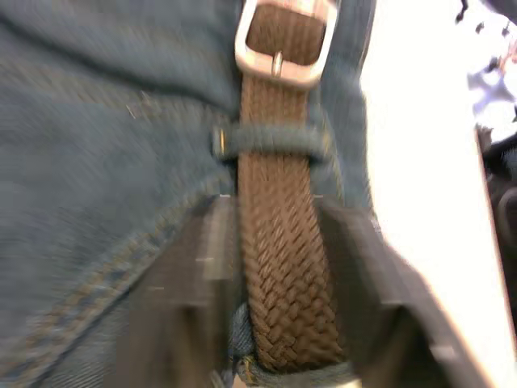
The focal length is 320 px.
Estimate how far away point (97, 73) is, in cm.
11.7
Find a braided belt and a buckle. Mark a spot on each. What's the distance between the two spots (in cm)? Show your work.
Braided belt: at (283, 40), depth: about 12.5 cm
Buckle: at (262, 65), depth: about 12.0 cm
Difference in the image plane: about 1.4 cm
Depth difference = 12.5 - 12.0 = 0.5 cm
Straight-line distance = sqrt(difference in the image plane^2 + depth difference^2) = sqrt(1.4^2 + 0.5^2) = 1.5 cm
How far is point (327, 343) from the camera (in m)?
0.086
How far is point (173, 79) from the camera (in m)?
0.121
